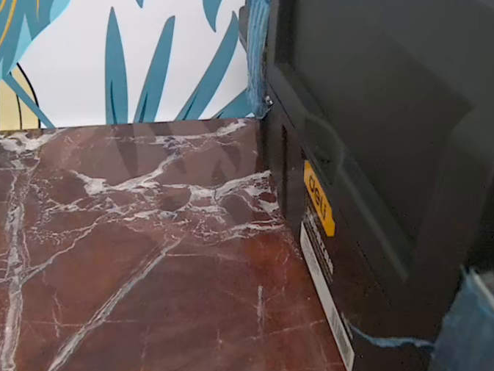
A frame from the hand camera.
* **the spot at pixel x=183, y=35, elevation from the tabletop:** 0.067 m
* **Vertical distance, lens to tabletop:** 0.222 m
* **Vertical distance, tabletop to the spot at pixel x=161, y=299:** 0.000 m
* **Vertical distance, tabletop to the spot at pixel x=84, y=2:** 0.098 m
